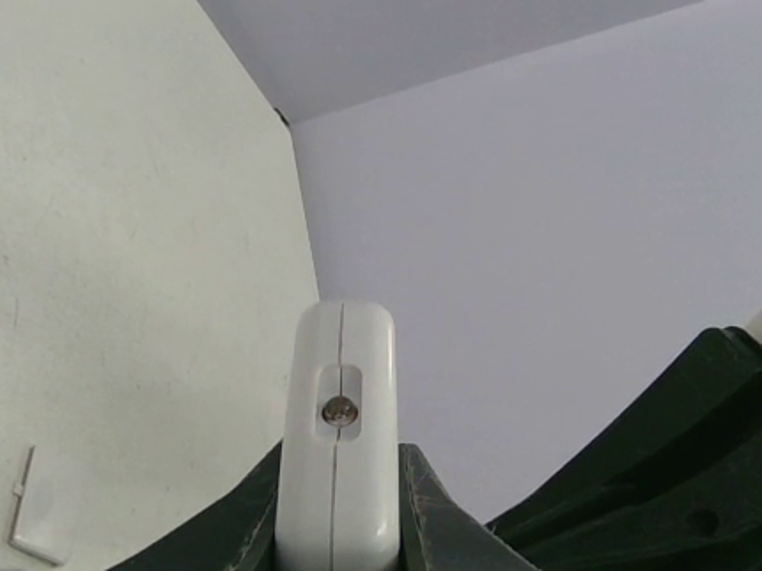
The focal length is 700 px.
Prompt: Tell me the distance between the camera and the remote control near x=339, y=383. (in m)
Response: about 0.105 meters

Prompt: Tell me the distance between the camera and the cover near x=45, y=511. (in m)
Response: about 0.316 meters

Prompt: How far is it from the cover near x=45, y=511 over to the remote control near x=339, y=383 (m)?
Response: about 0.264 meters

